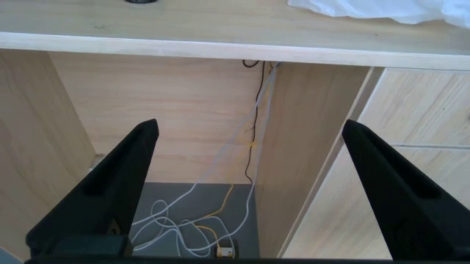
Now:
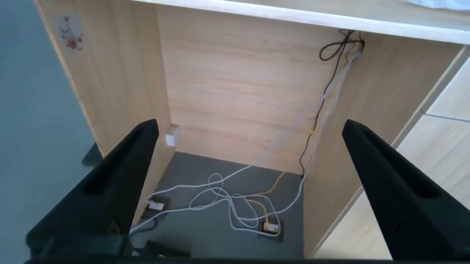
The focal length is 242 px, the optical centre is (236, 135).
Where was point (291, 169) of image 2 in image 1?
[239, 180]
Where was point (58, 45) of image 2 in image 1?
out of view
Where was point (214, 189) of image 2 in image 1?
[158, 220]
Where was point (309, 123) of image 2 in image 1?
[248, 134]
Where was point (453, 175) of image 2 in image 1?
hidden
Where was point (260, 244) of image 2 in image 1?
out of view
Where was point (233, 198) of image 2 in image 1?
[180, 226]
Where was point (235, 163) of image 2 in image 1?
[179, 183]
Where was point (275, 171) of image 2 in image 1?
[223, 185]
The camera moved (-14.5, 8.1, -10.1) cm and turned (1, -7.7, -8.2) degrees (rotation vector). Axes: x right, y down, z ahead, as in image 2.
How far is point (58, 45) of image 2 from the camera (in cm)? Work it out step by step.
Same point in image 1: out of view, so can't triangulate
Estimated depth ≈ 51.5 cm
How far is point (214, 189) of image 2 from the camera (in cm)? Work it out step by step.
Same point in image 1: (158, 220)
Lens distortion: small
Without the rotation = (158, 220) rotated by (-1, 7.7, 8.2) degrees = (181, 212)
Parallax in x = 181 − 214 = -33 px
Pixels from centre = 181 − 236 = -55 px
Depth = (focal length × move right − pixels from centre × move ahead) / parallax = (242 × (-14.5) − (-55) × (-10.1)) / (-33) = (-3509 − 555.5) / (-33) = -4064.5 / (-33) = 123.2 cm
